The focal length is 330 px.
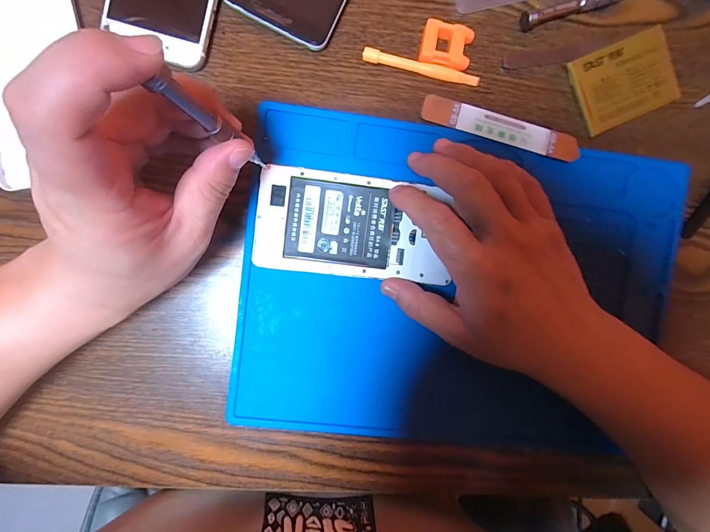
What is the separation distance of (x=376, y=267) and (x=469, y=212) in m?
0.07

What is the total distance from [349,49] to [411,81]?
0.161ft

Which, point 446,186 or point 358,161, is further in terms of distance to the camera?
point 358,161

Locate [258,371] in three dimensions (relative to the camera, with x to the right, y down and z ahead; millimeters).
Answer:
(-70, 77, 241)

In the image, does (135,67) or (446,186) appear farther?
(446,186)

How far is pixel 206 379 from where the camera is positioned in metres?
0.24

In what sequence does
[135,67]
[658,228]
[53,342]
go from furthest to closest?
[658,228] > [53,342] > [135,67]

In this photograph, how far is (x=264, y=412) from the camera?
245 millimetres

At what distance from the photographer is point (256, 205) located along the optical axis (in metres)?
0.23

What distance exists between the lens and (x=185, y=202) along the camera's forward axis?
16.9cm

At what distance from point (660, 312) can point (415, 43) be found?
27.4cm

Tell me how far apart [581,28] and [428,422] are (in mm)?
314

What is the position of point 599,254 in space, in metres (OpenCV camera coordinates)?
(0.188, -0.009, 0.256)

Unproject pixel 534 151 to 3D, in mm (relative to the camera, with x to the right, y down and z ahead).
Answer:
(129, -83, 240)

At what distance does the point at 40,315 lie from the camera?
6.84 inches

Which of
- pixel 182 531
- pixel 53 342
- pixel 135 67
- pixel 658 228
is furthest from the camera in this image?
pixel 658 228

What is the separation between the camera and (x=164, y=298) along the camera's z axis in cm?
23.3

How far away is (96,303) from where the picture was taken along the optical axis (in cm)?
17.6

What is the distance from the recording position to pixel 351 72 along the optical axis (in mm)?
232

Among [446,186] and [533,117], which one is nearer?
[446,186]

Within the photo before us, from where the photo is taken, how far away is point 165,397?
0.781ft

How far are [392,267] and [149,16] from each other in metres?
0.34

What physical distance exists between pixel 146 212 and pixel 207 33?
0.486 ft
